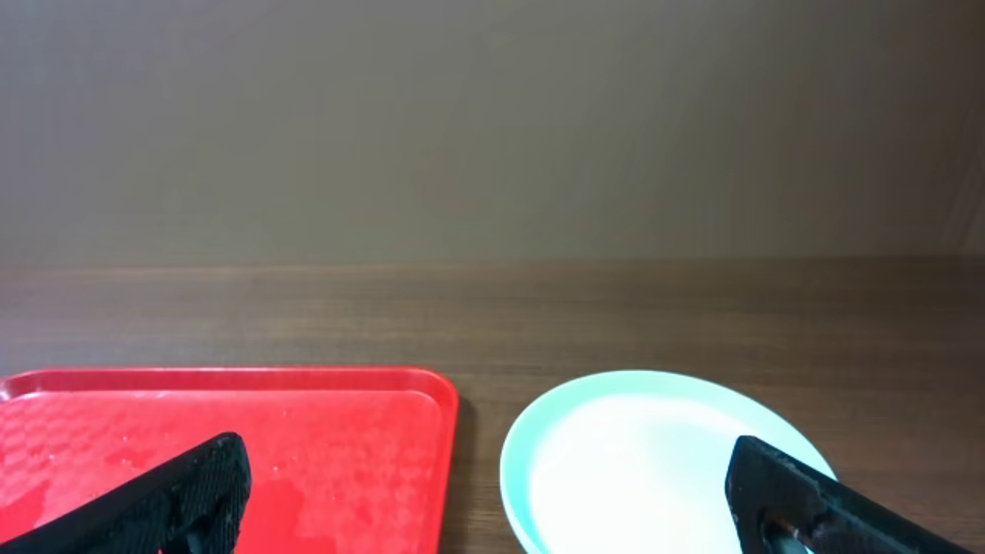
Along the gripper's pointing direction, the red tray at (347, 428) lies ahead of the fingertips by 0.213 metres.
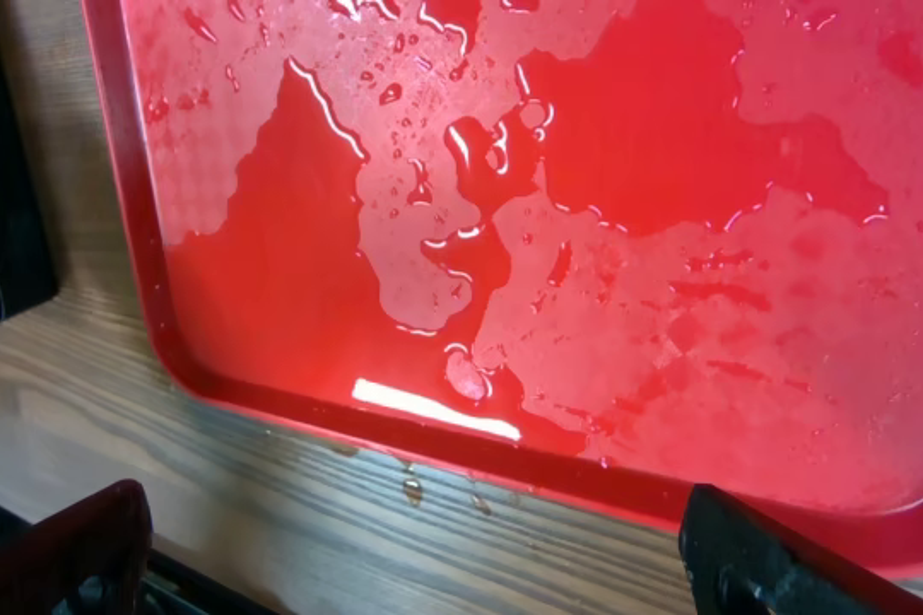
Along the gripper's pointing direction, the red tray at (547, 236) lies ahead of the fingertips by 0.145 metres.
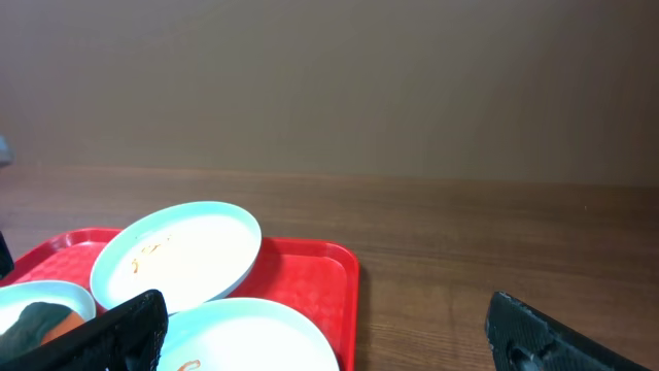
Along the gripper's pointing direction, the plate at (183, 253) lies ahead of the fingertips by 0.257 metres.
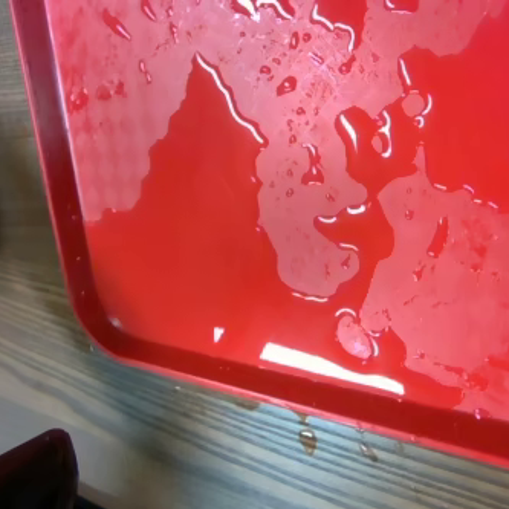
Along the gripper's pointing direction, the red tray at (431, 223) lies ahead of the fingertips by 0.144 metres.
